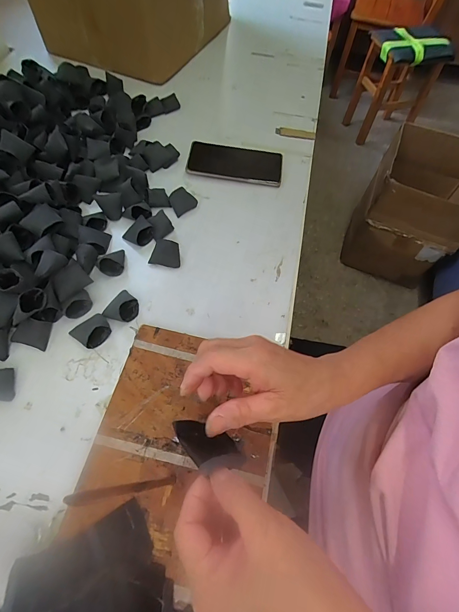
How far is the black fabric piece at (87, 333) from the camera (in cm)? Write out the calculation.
Endpoints: (75, 340), (107, 320)
Real span ≈ 4.5 cm
Span in the image = √((107 − 75)² + (340 − 320)²) = 38 px
Focal length ≈ 310 px
Distance = focal length × real span ÷ span in the image = 310 × 4.5 ÷ 38 = 36.7 cm
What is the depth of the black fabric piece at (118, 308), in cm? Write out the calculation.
Endpoints: (128, 292), (106, 318)
Real span ≈ 4.3 cm
Span in the image = √((128 − 106)² + (318 − 292)²) = 34 px
Distance = focal length × real span ÷ span in the image = 310 × 4.3 ÷ 34 = 39.2 cm
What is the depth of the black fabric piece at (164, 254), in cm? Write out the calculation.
Endpoints: (148, 261), (180, 261)
Real span ≈ 4.6 cm
Span in the image = 180 − 148 = 32 px
Distance = focal length × real span ÷ span in the image = 310 × 4.6 ÷ 32 = 44.6 cm
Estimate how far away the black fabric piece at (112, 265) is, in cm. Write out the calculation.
Endpoints: (96, 263), (124, 263)
Real span ≈ 3.8 cm
Span in the image = 124 − 96 = 28 px
Distance = focal length × real span ÷ span in the image = 310 × 3.8 ÷ 28 = 42.1 cm
